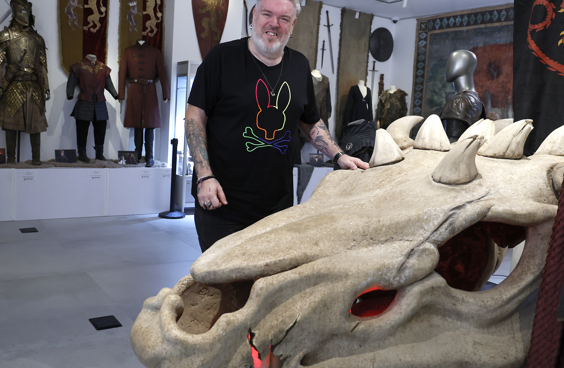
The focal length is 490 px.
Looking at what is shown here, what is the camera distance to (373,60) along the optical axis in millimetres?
10425

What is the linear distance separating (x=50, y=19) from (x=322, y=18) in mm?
4801

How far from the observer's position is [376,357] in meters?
1.12

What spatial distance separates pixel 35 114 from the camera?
6338mm

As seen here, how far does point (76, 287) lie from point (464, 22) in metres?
8.35

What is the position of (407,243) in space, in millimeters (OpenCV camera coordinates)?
(306, 145, 1202)

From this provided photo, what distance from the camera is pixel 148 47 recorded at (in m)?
7.17

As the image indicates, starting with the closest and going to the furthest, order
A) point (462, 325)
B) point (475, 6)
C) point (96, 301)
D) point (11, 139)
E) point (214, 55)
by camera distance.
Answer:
point (462, 325), point (214, 55), point (96, 301), point (11, 139), point (475, 6)

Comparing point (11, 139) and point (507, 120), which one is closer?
point (507, 120)

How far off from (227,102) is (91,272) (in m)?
2.81

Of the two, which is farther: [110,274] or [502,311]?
[110,274]

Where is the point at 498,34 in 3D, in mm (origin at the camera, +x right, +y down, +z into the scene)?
(3858, -2654, 8817)

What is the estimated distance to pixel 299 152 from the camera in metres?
7.12

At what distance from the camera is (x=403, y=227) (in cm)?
123

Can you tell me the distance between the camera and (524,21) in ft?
8.48

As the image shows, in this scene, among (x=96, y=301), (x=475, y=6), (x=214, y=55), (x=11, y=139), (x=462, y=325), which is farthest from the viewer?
(x=475, y=6)

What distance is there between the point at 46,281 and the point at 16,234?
1.75 meters

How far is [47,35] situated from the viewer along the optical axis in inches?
269

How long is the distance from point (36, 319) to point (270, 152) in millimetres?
2163

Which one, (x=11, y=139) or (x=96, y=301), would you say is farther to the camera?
(x=11, y=139)

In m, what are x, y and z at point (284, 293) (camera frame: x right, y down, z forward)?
(0.01, 0.23, 1.05)

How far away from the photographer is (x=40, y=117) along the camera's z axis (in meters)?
6.41

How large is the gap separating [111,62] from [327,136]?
5855 mm
